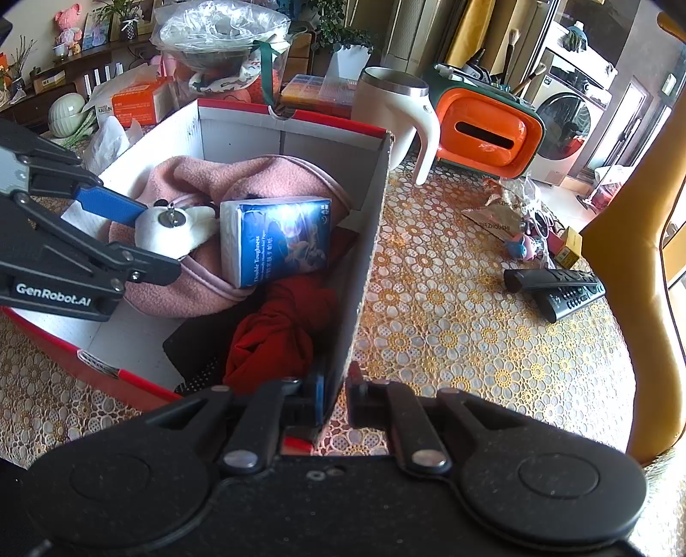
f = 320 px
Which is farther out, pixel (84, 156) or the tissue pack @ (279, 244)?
pixel (84, 156)

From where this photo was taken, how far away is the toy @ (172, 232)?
approximately 171 mm

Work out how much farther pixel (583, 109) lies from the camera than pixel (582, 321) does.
approximately 888 mm

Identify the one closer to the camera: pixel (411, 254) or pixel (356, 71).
pixel (411, 254)

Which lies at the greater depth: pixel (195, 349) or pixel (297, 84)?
pixel (297, 84)

